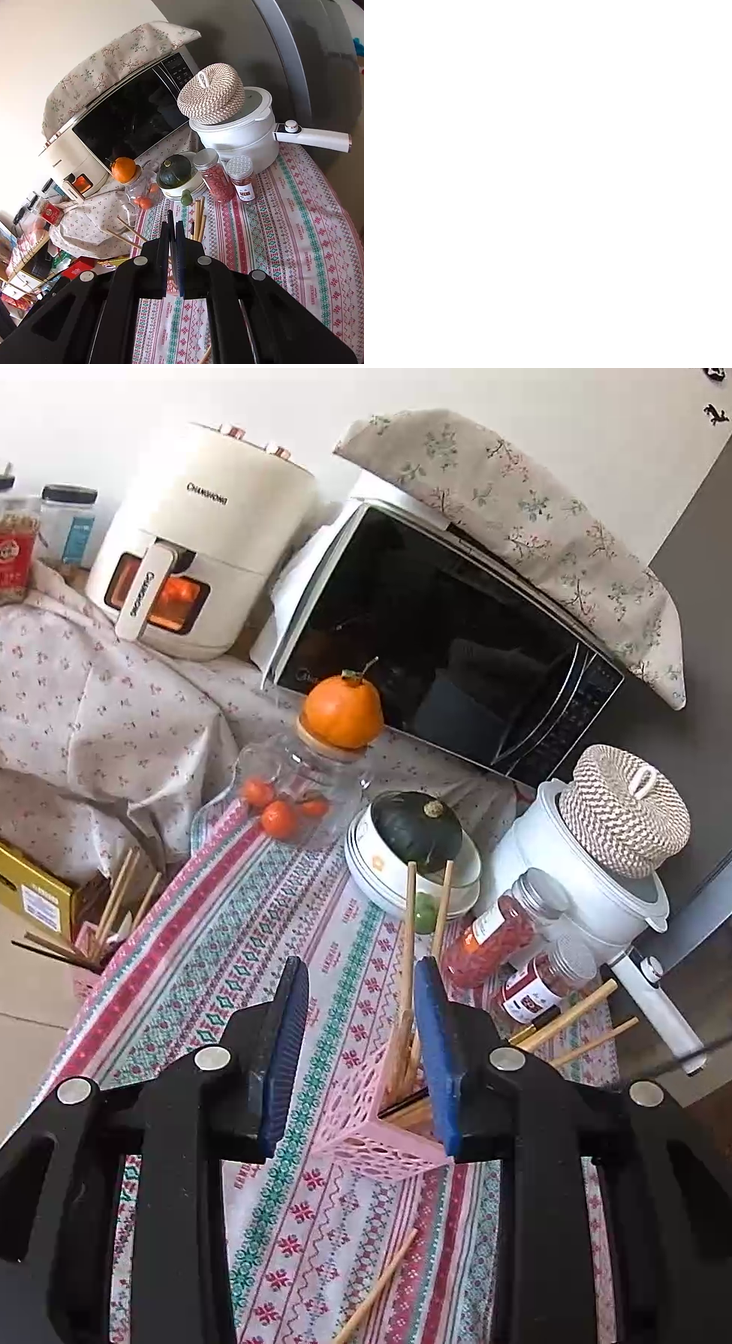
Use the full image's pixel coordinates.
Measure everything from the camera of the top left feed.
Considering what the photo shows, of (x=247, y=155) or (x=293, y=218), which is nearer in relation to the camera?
(x=293, y=218)

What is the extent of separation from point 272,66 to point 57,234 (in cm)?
111.4

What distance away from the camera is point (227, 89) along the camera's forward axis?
0.309 metres

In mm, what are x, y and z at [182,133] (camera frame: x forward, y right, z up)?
(656, 3, 189)

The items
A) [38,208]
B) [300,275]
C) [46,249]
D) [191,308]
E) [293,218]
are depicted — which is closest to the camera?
[300,275]

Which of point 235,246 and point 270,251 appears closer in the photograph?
point 270,251

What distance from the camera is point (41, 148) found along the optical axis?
717 millimetres

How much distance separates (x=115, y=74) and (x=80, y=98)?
129 millimetres

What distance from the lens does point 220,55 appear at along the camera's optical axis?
552 mm

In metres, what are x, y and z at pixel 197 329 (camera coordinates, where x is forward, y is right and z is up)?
(0.259, 0.038, -0.302)

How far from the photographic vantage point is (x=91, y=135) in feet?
1.675

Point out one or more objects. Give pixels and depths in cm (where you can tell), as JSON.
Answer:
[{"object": "tabletop", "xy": [301, 223], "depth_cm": 30.7}, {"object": "dark chopstick", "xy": [168, 216]}]

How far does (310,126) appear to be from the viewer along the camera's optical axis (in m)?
0.419

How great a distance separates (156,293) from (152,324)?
1.236ft

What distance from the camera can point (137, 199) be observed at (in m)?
0.590

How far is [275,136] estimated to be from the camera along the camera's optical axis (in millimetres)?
384

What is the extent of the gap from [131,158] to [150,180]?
0.370ft

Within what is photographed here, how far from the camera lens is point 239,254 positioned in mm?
342
